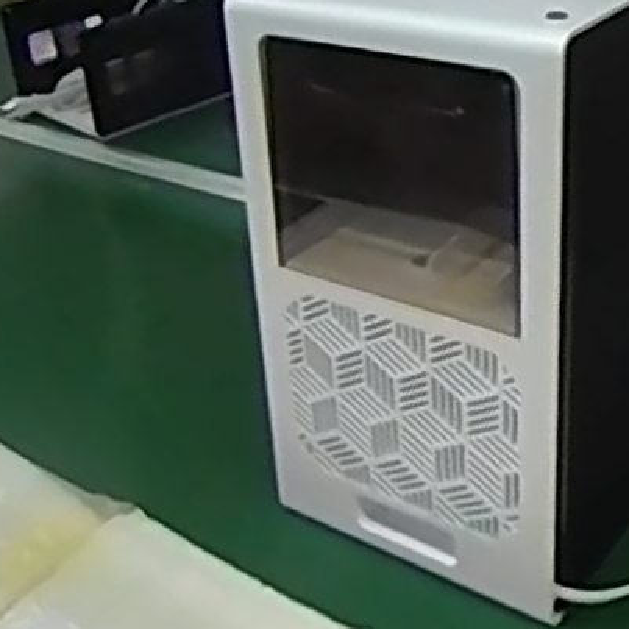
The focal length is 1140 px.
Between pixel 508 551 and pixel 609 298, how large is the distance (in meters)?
0.167

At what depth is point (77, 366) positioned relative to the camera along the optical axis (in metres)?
1.586

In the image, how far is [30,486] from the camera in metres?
0.787

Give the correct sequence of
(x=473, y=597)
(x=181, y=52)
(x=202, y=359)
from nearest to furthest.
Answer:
(x=473, y=597) → (x=181, y=52) → (x=202, y=359)

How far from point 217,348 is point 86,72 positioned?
1.390 feet

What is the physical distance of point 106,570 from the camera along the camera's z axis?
716 millimetres

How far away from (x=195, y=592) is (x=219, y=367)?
95.1 centimetres

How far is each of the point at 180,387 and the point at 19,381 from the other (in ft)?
0.732

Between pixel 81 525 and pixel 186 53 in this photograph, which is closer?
pixel 81 525

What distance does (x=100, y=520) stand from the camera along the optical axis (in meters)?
0.748

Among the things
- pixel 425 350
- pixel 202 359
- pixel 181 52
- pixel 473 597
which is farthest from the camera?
pixel 202 359

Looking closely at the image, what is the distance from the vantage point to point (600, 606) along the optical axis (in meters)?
0.652

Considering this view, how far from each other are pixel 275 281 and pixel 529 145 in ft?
0.648

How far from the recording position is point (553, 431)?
596 millimetres

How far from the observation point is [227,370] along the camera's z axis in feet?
5.408

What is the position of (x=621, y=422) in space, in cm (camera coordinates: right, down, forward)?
(19.5, 6.8, 72.2)

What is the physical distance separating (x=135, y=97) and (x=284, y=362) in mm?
829

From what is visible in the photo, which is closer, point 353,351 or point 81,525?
point 353,351

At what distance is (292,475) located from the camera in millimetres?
743

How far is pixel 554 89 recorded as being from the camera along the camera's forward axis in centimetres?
50.6

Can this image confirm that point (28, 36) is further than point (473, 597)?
Yes

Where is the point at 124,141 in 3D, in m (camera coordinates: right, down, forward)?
(-0.241, -0.219, 1.442)

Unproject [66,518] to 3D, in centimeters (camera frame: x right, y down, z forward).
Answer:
(-16.0, 13.2, 74.9)
